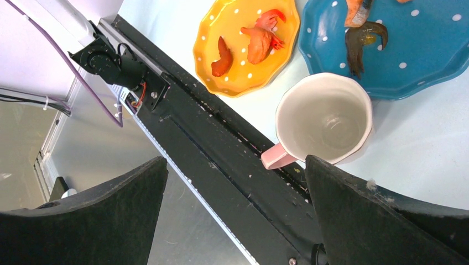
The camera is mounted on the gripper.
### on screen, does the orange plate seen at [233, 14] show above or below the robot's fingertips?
above

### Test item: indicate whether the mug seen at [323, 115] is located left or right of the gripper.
right

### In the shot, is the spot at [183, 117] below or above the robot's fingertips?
above

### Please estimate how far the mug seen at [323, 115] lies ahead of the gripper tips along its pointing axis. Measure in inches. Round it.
5 in

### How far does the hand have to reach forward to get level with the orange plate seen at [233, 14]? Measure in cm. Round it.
34 cm

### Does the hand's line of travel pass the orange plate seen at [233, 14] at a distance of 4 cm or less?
no

